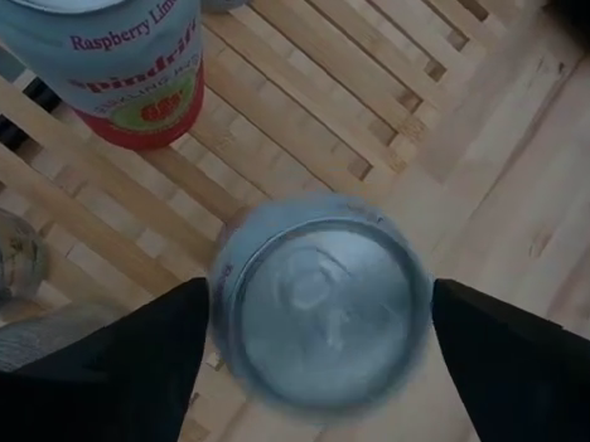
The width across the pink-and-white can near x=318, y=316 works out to 56 mm.
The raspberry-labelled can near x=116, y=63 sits 118 mm from the camera.
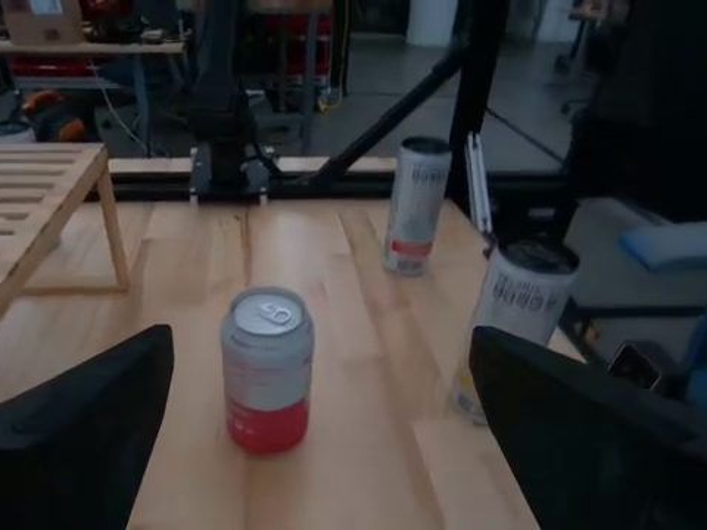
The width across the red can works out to 61 mm.
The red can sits 311 mm from the camera.
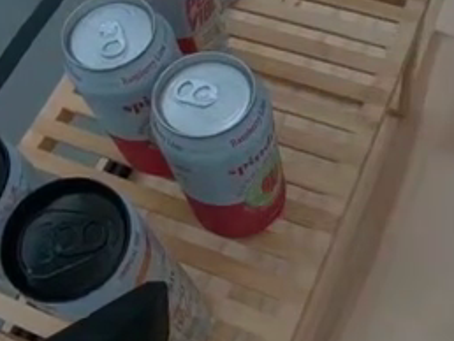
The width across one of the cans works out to 61 mm.
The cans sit 285 mm from the camera.
